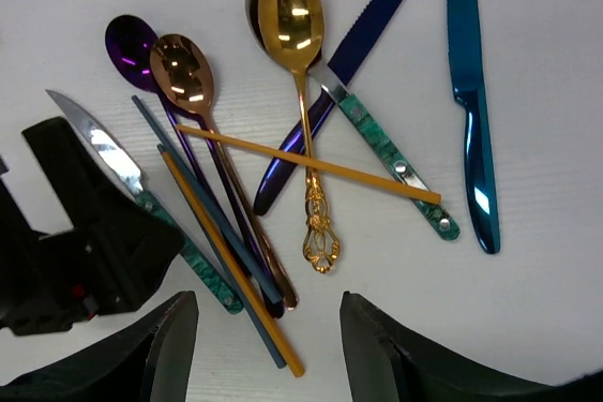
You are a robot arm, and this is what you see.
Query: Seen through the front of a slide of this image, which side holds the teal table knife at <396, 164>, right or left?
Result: Right.
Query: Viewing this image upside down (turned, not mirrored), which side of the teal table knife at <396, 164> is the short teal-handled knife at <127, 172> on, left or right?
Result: Right.
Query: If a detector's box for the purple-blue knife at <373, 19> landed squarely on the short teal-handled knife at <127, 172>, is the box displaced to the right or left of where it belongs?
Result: Left.
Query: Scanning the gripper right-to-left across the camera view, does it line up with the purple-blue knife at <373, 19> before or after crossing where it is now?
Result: Before.
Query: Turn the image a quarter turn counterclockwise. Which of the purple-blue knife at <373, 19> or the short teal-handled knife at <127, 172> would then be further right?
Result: The short teal-handled knife.
